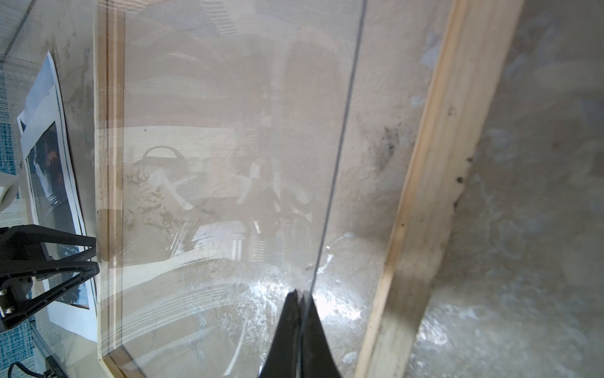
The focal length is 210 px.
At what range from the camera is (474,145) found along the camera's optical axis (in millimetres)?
89

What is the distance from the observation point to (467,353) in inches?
3.83

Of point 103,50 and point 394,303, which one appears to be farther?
point 103,50

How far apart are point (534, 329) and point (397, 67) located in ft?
0.389

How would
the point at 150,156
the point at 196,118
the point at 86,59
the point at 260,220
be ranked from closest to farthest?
the point at 260,220, the point at 196,118, the point at 150,156, the point at 86,59

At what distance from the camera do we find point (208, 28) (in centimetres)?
16.2

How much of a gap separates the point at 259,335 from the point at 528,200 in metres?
0.176

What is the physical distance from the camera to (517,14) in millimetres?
80

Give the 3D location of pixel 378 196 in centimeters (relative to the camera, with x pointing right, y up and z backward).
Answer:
(4.2, -0.5, -11.1)

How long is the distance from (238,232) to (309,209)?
0.215 ft

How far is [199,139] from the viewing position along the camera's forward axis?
7.01 inches

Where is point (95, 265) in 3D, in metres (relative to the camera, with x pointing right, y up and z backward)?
(-0.235, -0.086, -0.246)

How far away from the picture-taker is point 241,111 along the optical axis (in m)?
0.153

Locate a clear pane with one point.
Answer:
(229, 164)

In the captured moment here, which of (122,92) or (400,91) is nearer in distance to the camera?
(400,91)

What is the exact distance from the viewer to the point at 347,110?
0.378 ft

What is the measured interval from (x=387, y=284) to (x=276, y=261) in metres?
0.071

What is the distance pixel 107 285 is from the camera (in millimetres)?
291
